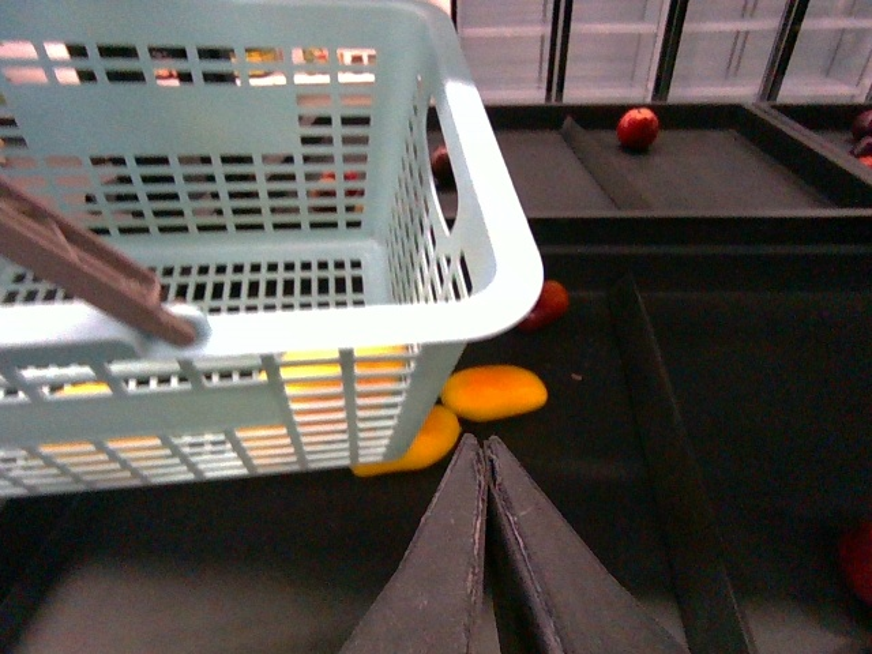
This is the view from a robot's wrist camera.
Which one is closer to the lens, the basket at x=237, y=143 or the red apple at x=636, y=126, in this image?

the basket

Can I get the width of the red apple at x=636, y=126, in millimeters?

approx. 91 mm

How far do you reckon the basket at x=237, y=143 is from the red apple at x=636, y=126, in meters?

approx. 1.111 m

